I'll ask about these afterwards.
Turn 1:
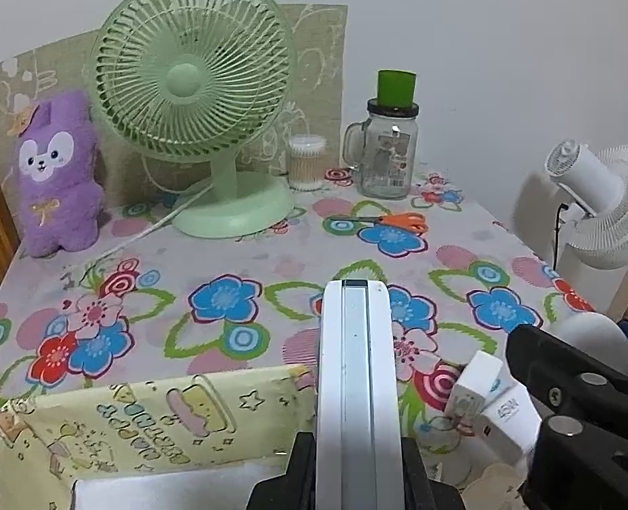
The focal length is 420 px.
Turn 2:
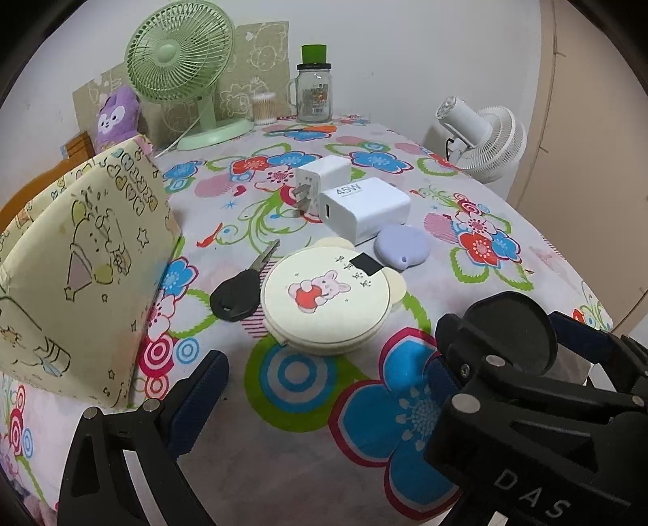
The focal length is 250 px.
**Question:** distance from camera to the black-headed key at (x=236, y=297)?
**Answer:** The black-headed key at (x=236, y=297) appears at a camera distance of 14.1 cm.

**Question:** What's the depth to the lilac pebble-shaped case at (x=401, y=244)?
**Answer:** The z-distance from the camera to the lilac pebble-shaped case at (x=401, y=244) is 16.1 cm.

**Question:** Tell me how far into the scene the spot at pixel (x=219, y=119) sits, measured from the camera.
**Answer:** Measured from the camera, the spot at pixel (x=219, y=119) is 49.2 cm away.

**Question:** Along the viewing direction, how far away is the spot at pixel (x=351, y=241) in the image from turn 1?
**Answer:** Measured from the camera, the spot at pixel (x=351, y=241) in the image from turn 1 is 51.5 cm away.

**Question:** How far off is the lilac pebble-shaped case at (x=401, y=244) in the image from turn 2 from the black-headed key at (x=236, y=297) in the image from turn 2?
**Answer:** Going straight from the black-headed key at (x=236, y=297) in the image from turn 2 to the lilac pebble-shaped case at (x=401, y=244) in the image from turn 2 covers 11.1 cm.

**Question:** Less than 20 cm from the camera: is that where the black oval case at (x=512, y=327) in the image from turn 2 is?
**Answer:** Yes.

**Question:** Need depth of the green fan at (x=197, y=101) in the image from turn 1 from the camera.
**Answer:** Looking through the camera, the green fan at (x=197, y=101) in the image from turn 1 is about 38.9 cm away.

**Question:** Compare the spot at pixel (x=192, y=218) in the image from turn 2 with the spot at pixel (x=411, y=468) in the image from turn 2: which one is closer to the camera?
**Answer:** When the spot at pixel (x=192, y=218) in the image from turn 2 and the spot at pixel (x=411, y=468) in the image from turn 2 are compared by distance to the camera, the closer is the spot at pixel (x=411, y=468) in the image from turn 2.

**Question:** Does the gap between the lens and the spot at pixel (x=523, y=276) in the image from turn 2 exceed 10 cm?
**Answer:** Yes.

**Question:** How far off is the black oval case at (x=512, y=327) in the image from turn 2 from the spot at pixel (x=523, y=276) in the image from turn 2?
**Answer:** The Euclidean distance from the spot at pixel (x=523, y=276) in the image from turn 2 to the black oval case at (x=512, y=327) in the image from turn 2 measures 8.6 cm.

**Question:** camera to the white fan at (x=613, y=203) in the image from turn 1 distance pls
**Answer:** Measured from the camera, the white fan at (x=613, y=203) in the image from turn 1 is 68.0 cm away.

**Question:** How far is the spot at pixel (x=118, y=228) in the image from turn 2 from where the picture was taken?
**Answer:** The spot at pixel (x=118, y=228) in the image from turn 2 appears at a camera distance of 9.9 cm.

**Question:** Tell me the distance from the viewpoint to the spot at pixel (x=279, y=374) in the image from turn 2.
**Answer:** The photo places the spot at pixel (x=279, y=374) in the image from turn 2 at a depth of 11.3 cm.

